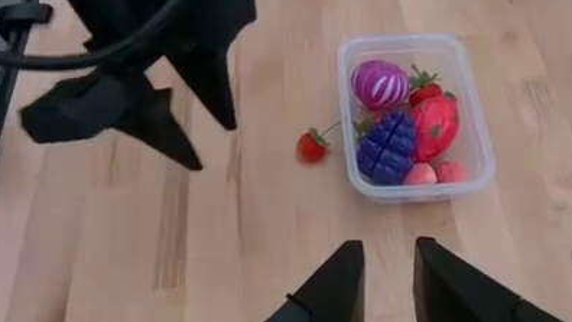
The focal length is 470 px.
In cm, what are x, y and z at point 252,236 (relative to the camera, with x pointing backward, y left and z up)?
(-40.7, 2.8, -6.6)

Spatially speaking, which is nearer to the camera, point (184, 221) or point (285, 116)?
point (184, 221)

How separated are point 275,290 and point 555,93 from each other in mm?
350

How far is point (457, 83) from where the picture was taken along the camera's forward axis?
42.6 centimetres

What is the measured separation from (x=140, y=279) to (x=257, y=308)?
101 mm

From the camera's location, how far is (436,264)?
0.278ft

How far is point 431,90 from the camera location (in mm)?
434

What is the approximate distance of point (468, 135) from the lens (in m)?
0.398

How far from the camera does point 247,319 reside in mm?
370

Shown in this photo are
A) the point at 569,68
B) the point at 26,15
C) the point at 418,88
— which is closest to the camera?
the point at 418,88

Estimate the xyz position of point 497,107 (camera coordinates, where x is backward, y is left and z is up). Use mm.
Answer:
(-456, -217, 55)

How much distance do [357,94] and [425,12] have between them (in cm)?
17.3

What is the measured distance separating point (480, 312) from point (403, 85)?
385 millimetres

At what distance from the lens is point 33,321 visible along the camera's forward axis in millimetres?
386

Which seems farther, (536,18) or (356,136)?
(536,18)

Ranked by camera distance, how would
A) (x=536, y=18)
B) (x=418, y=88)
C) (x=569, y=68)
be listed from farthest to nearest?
1. (x=536, y=18)
2. (x=569, y=68)
3. (x=418, y=88)

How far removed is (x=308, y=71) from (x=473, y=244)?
245mm

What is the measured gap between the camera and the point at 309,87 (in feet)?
1.603

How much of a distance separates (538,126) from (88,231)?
1.423ft

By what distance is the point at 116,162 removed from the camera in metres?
0.458

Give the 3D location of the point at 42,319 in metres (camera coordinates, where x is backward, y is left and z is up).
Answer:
(-0.386, 0.191, -0.127)

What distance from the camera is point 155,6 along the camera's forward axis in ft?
0.921
